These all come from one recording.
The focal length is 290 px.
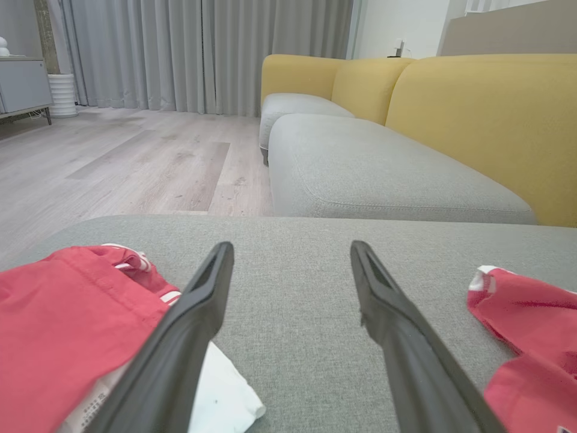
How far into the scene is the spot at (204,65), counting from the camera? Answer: 3.23m
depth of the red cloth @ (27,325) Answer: 0.18m
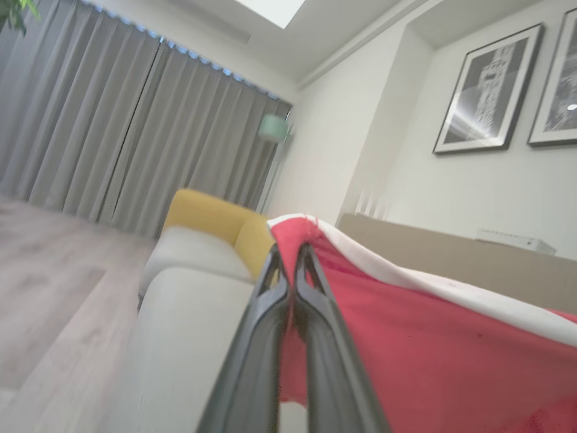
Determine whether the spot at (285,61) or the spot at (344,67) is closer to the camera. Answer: the spot at (344,67)
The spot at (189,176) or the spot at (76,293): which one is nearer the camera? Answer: the spot at (76,293)
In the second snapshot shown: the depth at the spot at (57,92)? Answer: 2.80m
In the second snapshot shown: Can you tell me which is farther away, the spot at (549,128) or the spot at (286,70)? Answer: the spot at (286,70)
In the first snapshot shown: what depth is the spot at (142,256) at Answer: 0.25m
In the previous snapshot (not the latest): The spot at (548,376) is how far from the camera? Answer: 0.16m
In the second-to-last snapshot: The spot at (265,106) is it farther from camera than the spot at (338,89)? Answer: no
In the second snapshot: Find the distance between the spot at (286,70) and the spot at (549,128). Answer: 2.91m
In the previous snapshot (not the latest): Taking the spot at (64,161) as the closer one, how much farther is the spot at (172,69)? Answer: 1.59m
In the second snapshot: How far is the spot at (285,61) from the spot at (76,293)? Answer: 3.01m
